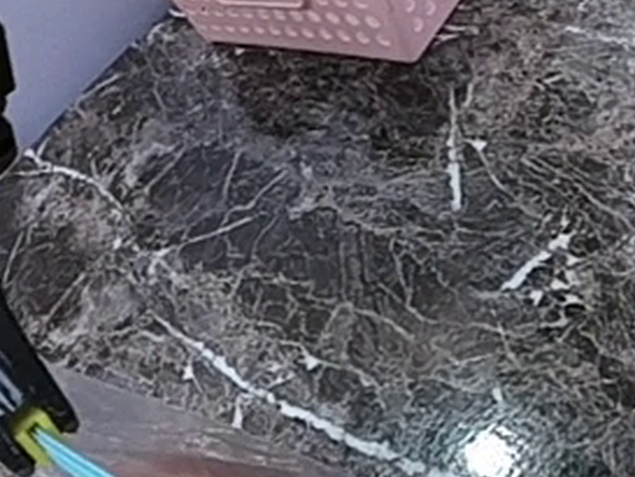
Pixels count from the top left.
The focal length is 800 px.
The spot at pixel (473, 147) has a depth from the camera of 0.402 meters.
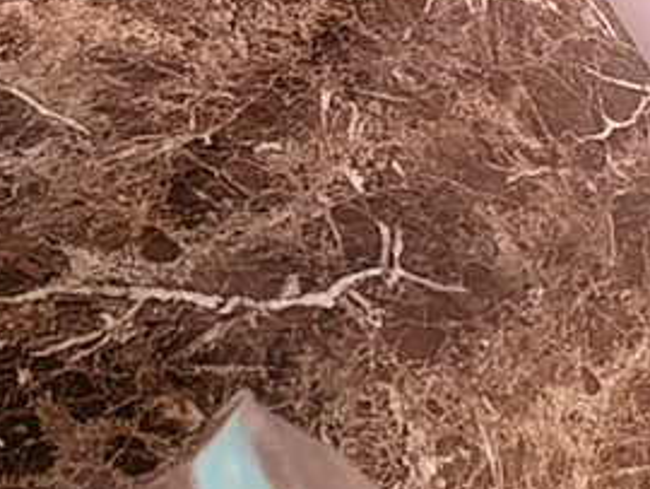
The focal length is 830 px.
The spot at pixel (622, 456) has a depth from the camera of 0.421 meters.
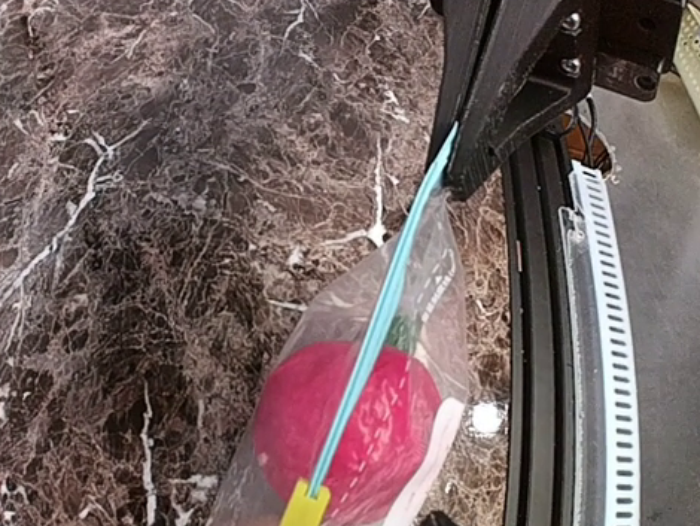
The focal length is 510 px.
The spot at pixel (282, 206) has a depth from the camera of 0.374 meters.
